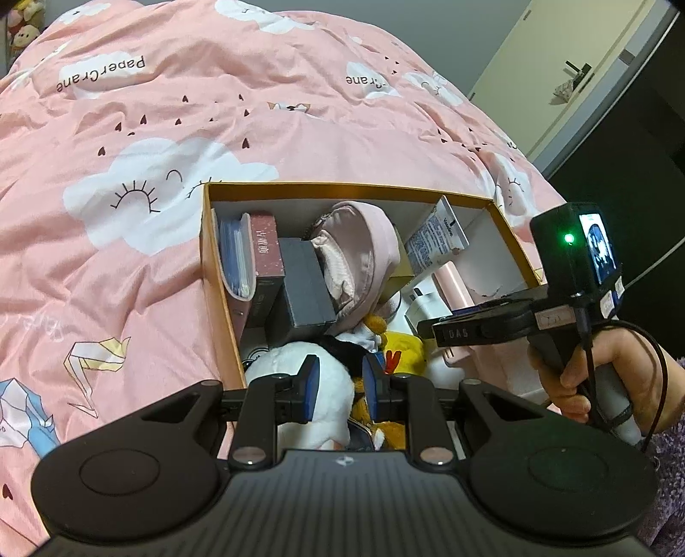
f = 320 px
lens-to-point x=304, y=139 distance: 39cm
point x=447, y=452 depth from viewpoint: 6cm
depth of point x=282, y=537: 4cm
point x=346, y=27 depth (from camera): 85cm
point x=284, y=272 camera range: 21cm
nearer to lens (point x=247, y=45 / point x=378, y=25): point x=247, y=45
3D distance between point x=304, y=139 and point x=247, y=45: 28cm
